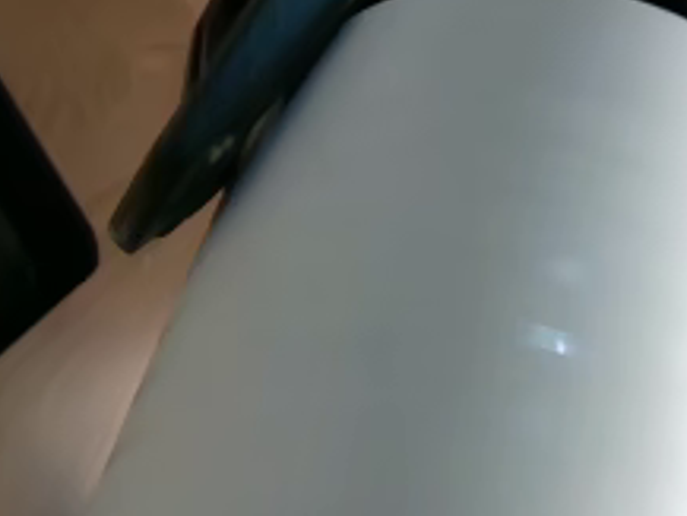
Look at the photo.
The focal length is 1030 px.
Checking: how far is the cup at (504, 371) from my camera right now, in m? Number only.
0.072

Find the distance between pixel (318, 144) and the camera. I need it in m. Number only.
0.093

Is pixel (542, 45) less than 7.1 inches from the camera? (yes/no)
Yes

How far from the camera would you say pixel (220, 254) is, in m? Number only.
0.095

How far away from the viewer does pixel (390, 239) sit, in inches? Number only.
3.1

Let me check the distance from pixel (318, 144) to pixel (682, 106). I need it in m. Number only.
0.033

